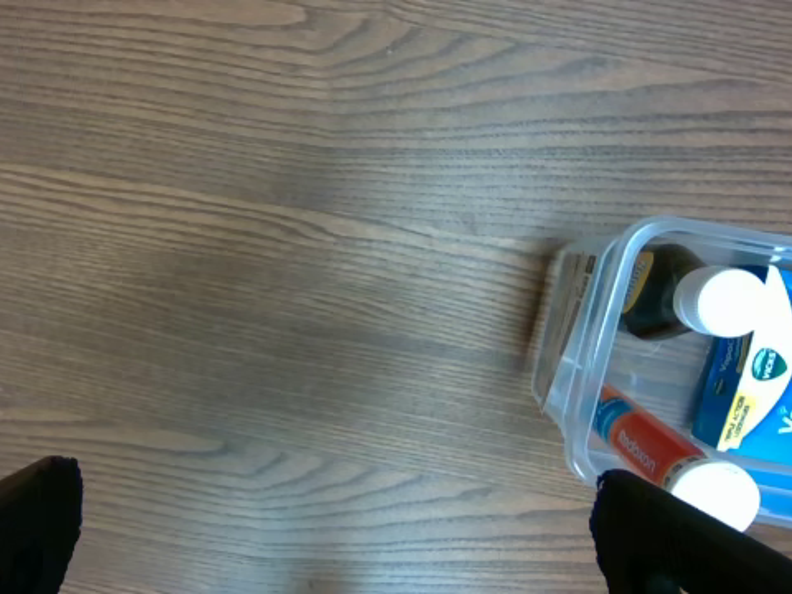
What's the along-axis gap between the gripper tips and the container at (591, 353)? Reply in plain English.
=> The axial distance from the jaws to the container at (591, 353) is 0.141 metres.
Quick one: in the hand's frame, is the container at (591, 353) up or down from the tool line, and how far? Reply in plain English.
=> The up/down move of the end effector in its own frame that lines it up with the container at (591, 353) is 0.060 metres down.
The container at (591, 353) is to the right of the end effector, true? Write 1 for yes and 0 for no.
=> 1
